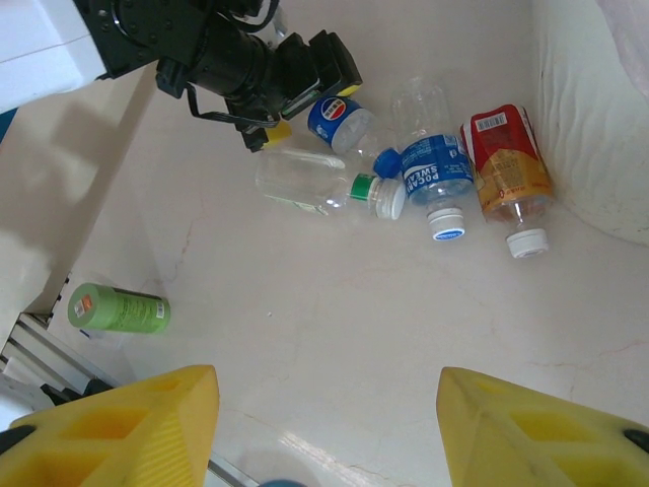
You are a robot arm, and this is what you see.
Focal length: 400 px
<question>Moving the red-orange labelled bottle @ (507,167) horizontally to reach the green bottle @ (117,309): right or left?</question>
<answer>left</answer>
<question>Can you tell if the Pepsi bottle @ (340,117) is to the right of your hand? (yes/no)</question>
<answer>yes</answer>
<question>Along the camera's axes, how far is it from the blue-labelled bottle @ (434,172) to the red-orange labelled bottle @ (507,167) in each of left/right, up/down and forward/back? No need to be exact.</question>
<answer>right: 6 centimeters, up: 0 centimeters, back: 2 centimeters</answer>
